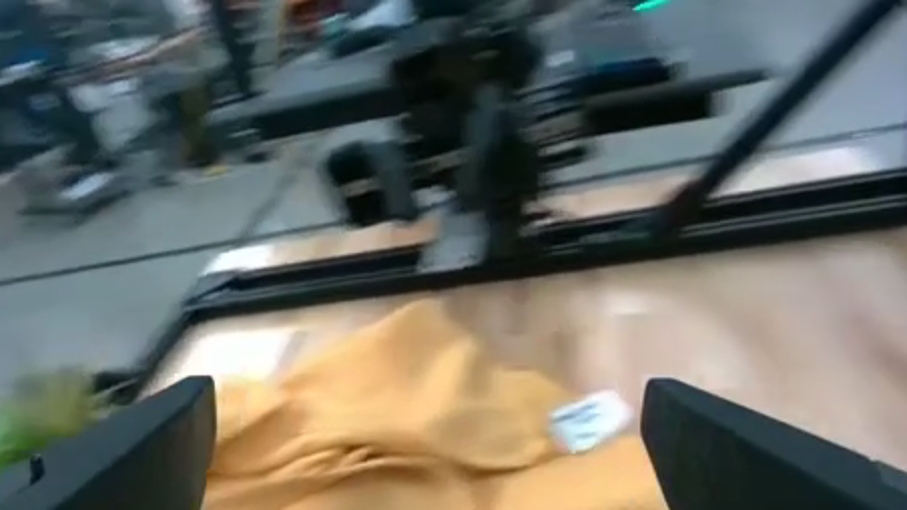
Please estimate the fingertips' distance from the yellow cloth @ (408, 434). 32.5 cm
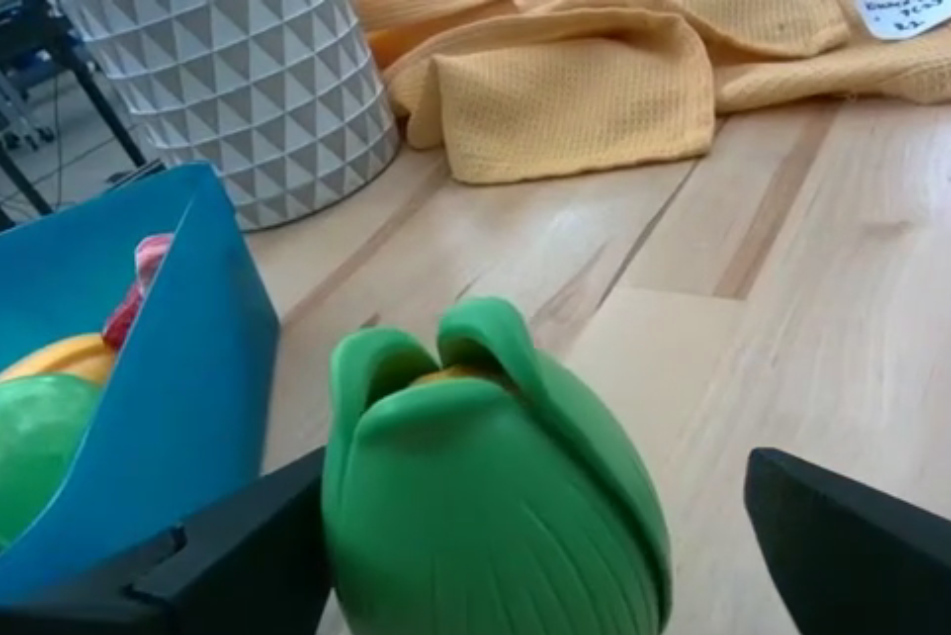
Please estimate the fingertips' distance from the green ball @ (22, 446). 14.8 cm
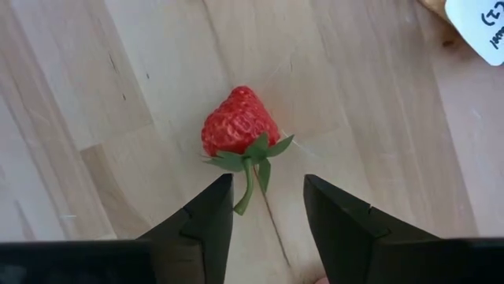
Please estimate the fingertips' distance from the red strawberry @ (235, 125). 3.2 cm
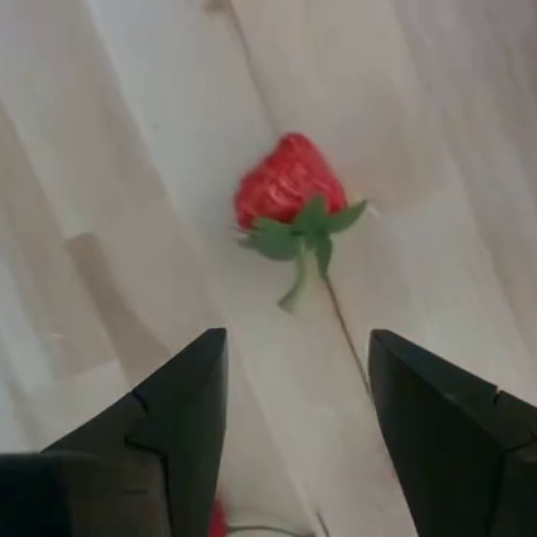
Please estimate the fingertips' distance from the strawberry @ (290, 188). 4.6 cm
